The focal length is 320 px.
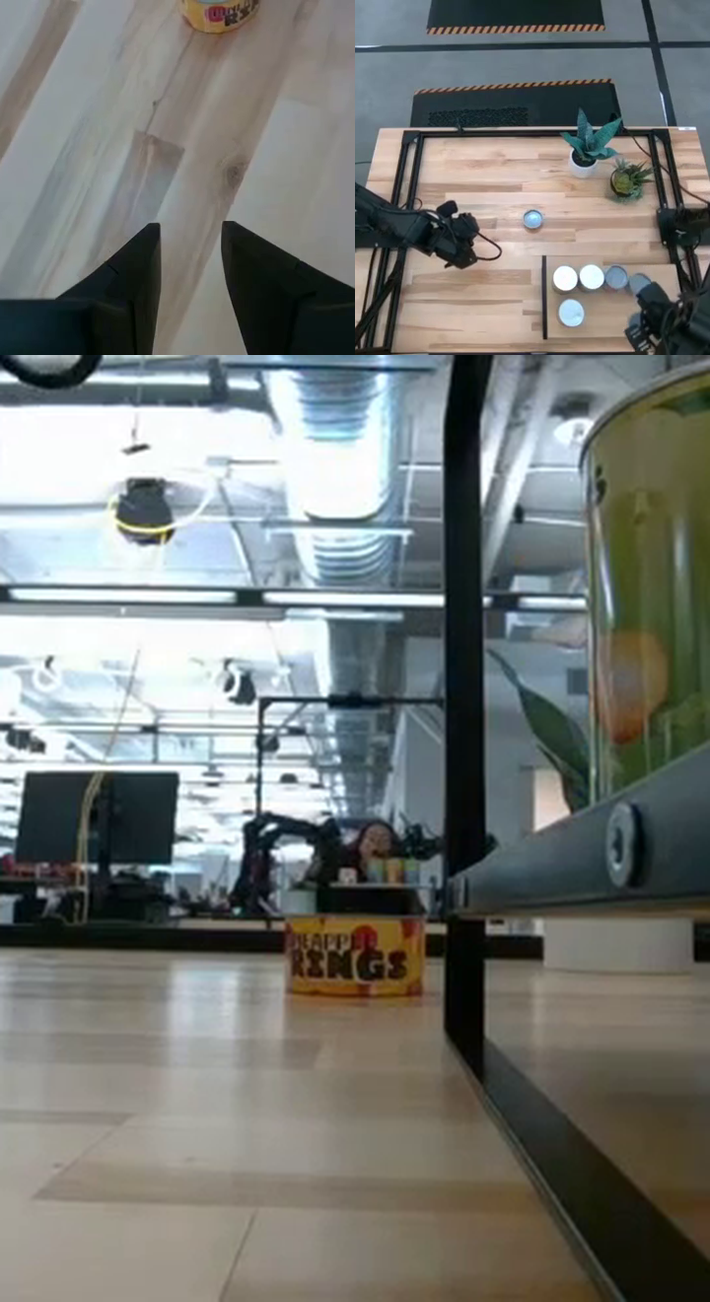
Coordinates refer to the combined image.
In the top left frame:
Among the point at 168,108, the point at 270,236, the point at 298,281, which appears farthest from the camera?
the point at 168,108

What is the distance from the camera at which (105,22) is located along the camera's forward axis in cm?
25.8

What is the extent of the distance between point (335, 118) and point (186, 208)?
0.115m

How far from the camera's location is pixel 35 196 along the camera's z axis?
0.767 ft

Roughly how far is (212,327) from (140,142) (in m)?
0.133

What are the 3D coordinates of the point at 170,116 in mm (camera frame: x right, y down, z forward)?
(-5, -44, 233)

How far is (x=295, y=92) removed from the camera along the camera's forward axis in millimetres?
224

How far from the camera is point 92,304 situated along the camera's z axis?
3.5 cm

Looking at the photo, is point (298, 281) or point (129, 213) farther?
point (129, 213)

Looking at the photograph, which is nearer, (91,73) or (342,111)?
(342,111)

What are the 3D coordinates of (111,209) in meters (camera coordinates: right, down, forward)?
(-0.047, 0.023, 0.224)

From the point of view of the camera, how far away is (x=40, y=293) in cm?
21.8

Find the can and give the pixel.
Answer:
[222, 12]

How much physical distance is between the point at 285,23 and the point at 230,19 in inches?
1.65

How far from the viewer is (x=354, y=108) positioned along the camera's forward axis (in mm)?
217

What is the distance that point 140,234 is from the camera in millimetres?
93

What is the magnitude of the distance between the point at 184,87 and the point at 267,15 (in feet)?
0.269

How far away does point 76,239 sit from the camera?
0.223 m
